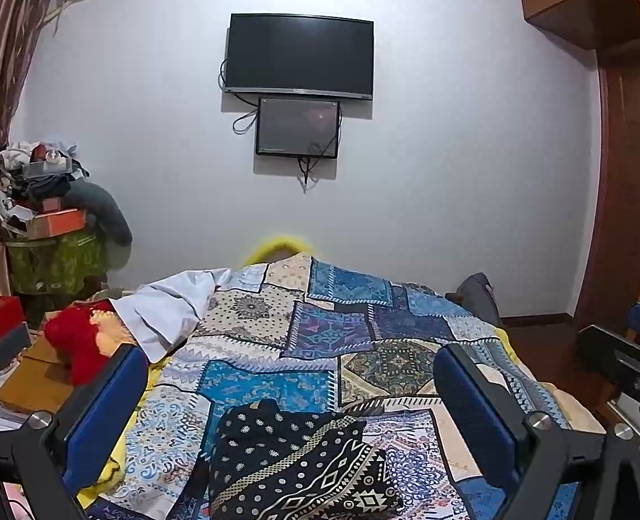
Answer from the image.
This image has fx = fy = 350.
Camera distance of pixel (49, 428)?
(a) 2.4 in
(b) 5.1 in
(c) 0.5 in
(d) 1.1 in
a
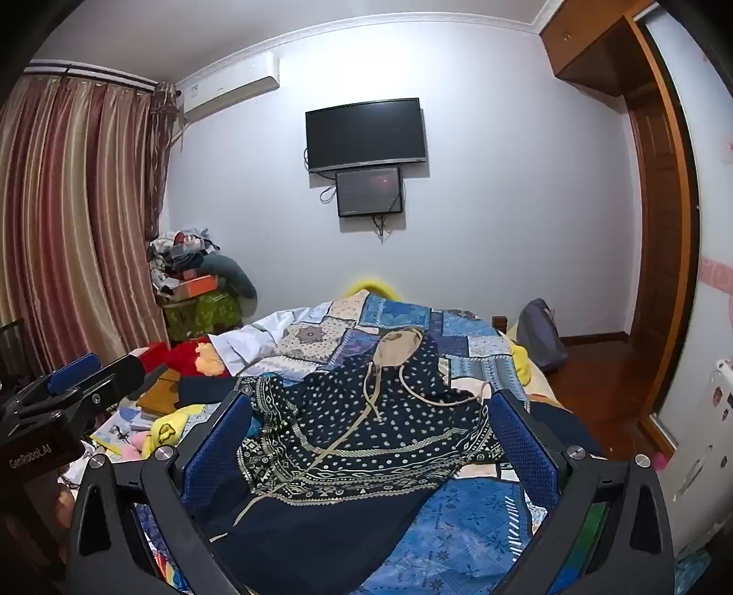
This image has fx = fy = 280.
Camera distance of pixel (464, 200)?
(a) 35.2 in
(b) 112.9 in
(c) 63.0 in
c
